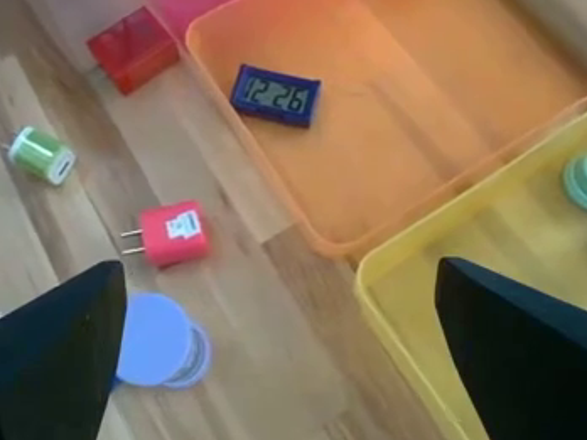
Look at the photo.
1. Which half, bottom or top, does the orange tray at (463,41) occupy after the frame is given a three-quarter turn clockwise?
top
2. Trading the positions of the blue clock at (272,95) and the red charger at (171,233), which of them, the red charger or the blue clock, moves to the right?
the red charger
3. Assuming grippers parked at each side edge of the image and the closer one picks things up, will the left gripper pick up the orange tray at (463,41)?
no
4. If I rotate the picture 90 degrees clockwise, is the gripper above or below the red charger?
below
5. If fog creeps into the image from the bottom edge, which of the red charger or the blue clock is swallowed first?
the red charger
